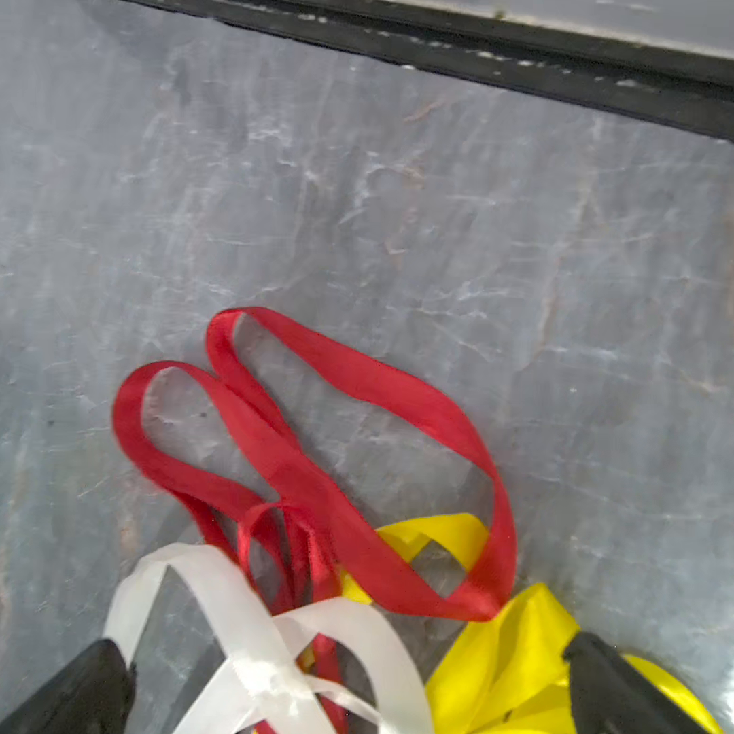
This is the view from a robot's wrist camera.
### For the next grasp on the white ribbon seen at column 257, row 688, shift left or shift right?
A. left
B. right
A

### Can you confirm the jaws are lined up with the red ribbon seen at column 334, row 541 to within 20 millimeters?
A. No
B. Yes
A

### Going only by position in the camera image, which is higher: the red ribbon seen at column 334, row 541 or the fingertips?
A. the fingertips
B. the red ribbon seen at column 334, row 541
B

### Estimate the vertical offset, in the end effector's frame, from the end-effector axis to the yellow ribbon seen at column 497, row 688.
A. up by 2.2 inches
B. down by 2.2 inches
B

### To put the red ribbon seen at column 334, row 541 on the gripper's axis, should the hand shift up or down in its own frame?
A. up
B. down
B

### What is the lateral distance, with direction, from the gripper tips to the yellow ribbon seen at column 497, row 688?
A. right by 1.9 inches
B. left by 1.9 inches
A

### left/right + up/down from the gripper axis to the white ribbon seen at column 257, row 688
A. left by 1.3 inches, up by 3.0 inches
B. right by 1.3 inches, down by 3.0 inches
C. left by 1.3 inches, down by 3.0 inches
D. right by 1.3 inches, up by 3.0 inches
C

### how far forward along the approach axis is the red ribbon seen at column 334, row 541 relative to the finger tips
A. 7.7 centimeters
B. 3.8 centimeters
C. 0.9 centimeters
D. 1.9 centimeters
A

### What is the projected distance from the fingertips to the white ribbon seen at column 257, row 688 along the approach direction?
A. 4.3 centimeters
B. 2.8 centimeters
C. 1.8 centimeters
A

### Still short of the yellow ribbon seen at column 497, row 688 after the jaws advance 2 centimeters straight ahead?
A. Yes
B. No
A

